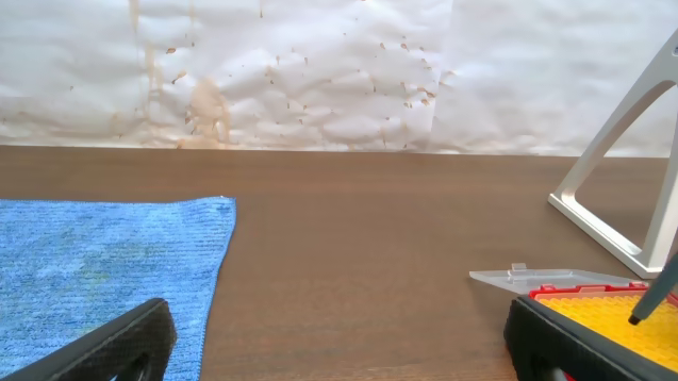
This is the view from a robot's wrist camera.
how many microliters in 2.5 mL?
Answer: 2500 microliters
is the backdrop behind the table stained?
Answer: Yes, it has brown drips and spots on it.
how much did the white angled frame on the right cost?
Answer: Can't tell its price from a photo.
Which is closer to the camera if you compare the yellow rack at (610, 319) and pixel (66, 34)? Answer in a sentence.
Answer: That would be the yellow rack at (610, 319).
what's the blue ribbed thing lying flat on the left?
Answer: a cloth or towel
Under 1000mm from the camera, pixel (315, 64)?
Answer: yes
